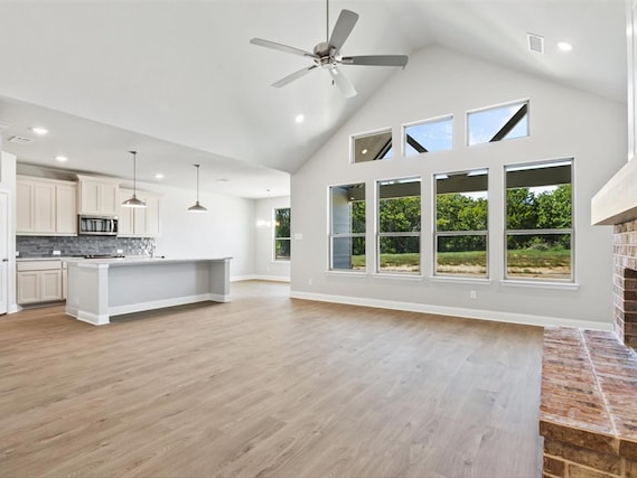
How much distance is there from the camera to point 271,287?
9.52 m

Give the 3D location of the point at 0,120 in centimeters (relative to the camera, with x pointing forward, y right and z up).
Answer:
(451, -405, 151)

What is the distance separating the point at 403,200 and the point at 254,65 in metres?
3.32

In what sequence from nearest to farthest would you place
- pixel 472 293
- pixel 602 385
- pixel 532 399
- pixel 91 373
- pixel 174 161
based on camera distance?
1. pixel 602 385
2. pixel 532 399
3. pixel 91 373
4. pixel 472 293
5. pixel 174 161

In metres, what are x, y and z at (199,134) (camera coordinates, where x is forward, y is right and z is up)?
(5.51, -1.85, 1.63)

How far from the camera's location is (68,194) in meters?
7.14

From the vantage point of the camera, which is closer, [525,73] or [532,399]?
[532,399]

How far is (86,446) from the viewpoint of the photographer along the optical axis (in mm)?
2050

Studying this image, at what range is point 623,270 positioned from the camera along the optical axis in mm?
2481

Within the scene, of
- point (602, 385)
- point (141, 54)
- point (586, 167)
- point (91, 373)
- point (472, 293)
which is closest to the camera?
point (602, 385)

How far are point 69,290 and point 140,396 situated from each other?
4132 millimetres

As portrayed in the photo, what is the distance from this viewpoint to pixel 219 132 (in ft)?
18.5

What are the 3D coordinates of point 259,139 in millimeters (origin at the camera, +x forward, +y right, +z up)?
(6193, -1041, 1751)

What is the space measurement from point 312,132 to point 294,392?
4.99 metres

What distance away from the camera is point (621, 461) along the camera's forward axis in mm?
1324

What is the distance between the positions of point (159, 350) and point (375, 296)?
3867mm

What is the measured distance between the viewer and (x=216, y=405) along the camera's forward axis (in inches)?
100

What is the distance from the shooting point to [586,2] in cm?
297

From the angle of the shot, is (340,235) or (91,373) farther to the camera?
(340,235)

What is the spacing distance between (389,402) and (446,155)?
4405 millimetres

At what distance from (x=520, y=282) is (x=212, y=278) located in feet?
18.1

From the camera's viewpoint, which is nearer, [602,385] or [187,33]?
[602,385]

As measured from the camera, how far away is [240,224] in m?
11.5
